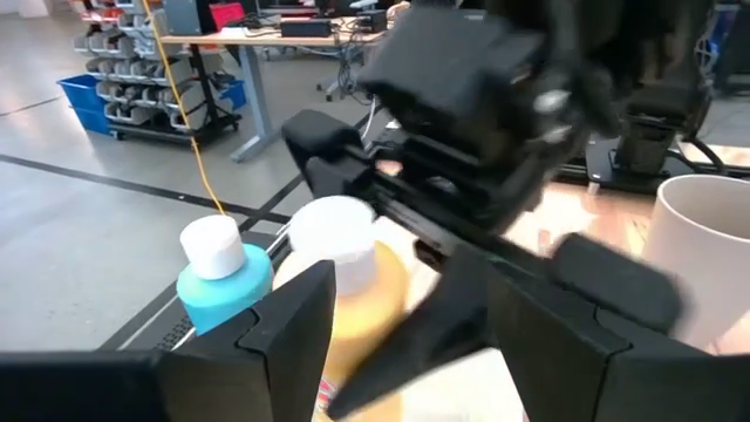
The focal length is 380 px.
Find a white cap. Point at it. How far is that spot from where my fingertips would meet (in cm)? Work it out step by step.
Where the fingertips would meet: pixel (413, 280), depth ≈ 11.0 cm
White cap: pixel (209, 236), depth ≈ 18.6 cm
Forward = object depth − fingertip depth = 18.6 − 11.0 = 7.6 cm
Right of the fingertips ≈ -9.3 cm
Down from the fingertips ≈ -0.8 cm
Straight-line distance = √(forward² + right² + down²) = √(7.6² + (-9.3)² + (-0.8)²) = 12.0 cm
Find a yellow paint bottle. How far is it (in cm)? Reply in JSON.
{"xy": [332, 227], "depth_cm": 12.2}
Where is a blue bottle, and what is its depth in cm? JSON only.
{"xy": [225, 279], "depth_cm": 19.4}
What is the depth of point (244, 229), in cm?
189.6
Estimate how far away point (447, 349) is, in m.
0.130
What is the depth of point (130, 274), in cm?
162.8
